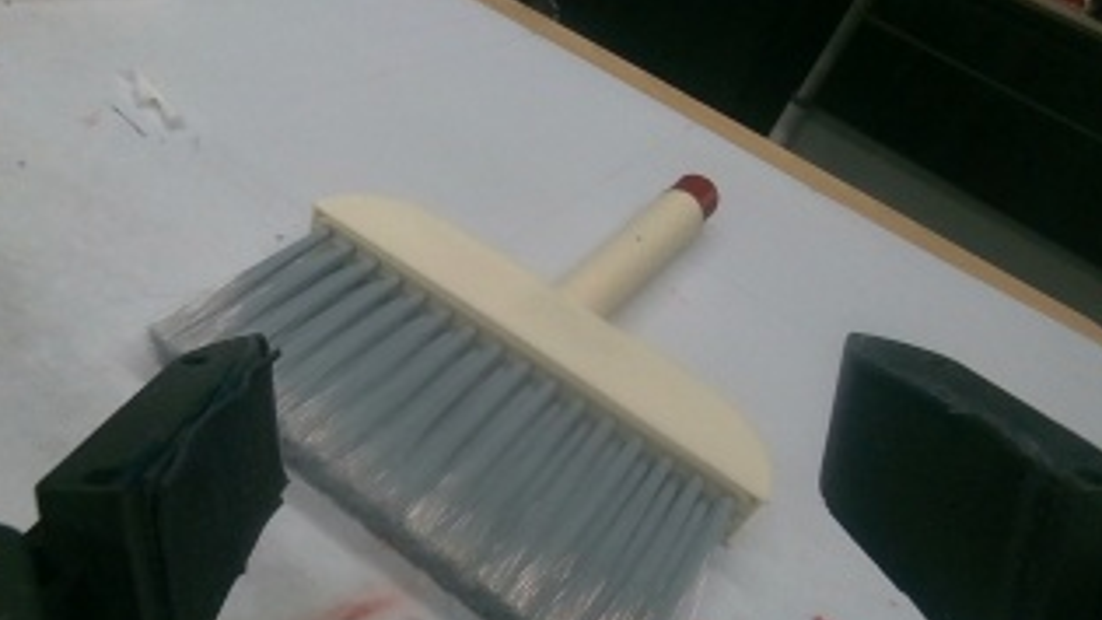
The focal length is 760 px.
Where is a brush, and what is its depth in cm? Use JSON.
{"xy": [523, 411], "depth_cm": 21.0}
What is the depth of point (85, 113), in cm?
27.5
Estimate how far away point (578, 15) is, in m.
2.002
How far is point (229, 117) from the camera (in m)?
0.304
